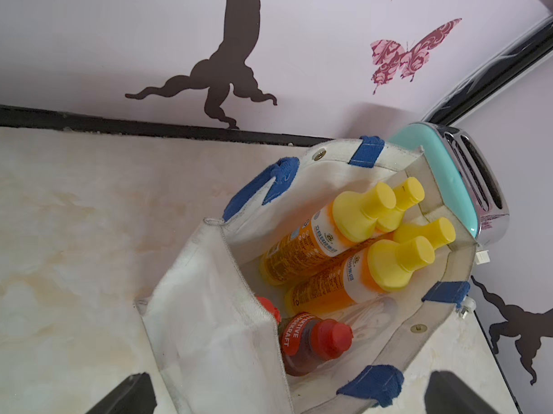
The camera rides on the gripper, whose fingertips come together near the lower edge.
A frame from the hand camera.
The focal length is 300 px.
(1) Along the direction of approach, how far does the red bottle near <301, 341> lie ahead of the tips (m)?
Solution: Roughly 0.132 m
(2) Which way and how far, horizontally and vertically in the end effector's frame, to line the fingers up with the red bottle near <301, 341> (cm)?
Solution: 1.2 cm right and 12.2 cm down
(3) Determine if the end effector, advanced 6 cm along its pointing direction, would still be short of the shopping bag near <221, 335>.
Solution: Yes
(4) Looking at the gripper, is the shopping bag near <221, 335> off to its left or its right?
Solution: Left
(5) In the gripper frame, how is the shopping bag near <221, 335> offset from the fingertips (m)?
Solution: 0.049 m left, 0.087 m down and 0.104 m forward
